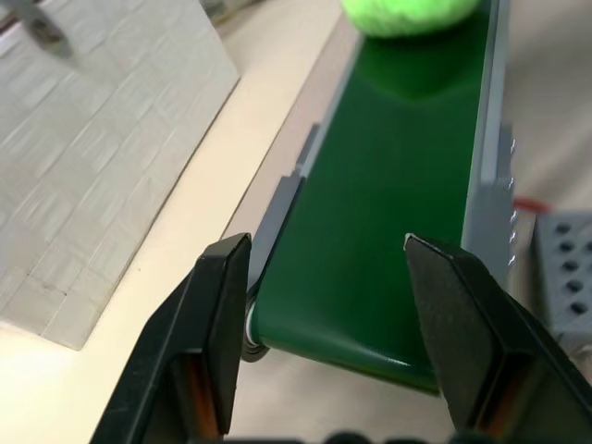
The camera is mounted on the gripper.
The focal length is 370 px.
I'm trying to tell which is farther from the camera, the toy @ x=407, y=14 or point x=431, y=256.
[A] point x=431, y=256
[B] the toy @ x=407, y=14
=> [B] the toy @ x=407, y=14
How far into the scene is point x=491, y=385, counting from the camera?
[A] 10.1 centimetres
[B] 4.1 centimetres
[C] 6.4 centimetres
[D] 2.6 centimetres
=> [C] 6.4 centimetres
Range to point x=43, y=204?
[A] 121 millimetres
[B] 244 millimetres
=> [B] 244 millimetres
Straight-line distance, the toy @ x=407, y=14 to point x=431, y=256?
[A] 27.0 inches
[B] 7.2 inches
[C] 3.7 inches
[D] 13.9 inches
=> [B] 7.2 inches
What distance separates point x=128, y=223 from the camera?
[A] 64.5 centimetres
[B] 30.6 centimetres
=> [B] 30.6 centimetres
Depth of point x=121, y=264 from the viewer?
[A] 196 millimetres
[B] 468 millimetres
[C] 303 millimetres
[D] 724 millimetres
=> [C] 303 millimetres
